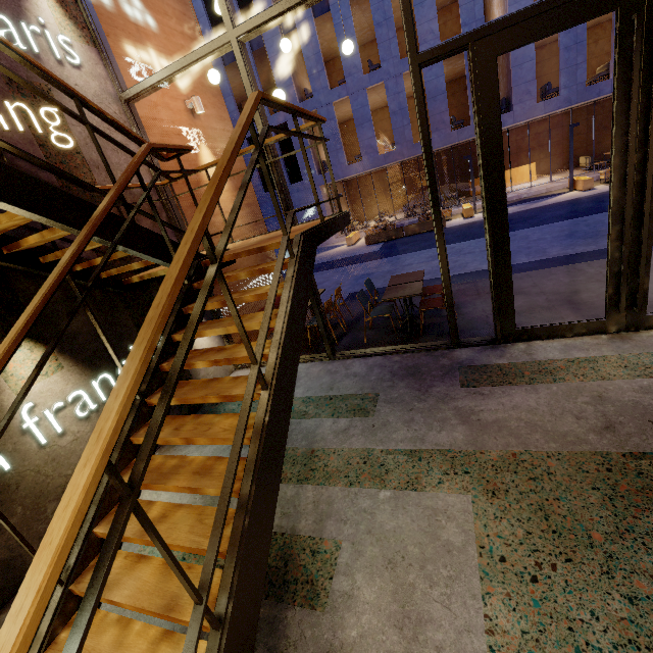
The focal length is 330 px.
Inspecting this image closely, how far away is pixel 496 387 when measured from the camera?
3.83 metres

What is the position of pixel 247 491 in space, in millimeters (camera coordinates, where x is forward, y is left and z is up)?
(1853, 449, -935)

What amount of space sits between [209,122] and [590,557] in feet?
26.9

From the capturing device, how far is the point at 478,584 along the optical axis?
213 cm

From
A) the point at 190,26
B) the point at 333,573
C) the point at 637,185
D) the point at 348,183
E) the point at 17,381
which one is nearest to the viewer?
the point at 333,573

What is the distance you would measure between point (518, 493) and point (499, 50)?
4244 mm

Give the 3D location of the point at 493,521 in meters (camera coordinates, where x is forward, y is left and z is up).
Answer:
(2.46, -1.26, -1.47)

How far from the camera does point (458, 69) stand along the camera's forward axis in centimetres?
1988

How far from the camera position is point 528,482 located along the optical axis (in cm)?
267

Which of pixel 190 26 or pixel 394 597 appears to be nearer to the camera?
pixel 394 597

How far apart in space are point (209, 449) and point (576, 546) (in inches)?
150

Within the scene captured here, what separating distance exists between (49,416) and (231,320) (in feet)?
7.81

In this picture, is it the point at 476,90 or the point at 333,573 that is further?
the point at 476,90

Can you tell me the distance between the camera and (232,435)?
7.00ft

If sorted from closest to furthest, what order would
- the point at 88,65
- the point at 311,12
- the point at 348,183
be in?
the point at 88,65 < the point at 311,12 < the point at 348,183

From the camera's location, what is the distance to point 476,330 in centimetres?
518

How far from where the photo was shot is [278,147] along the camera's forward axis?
20.6m

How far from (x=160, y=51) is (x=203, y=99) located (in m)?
1.00

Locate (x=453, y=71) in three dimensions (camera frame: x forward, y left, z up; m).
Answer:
(20.00, -7.78, 15.59)

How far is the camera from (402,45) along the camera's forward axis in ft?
72.6

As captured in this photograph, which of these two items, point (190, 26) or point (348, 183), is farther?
point (348, 183)

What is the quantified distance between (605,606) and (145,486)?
9.46ft

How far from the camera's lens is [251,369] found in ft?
6.87
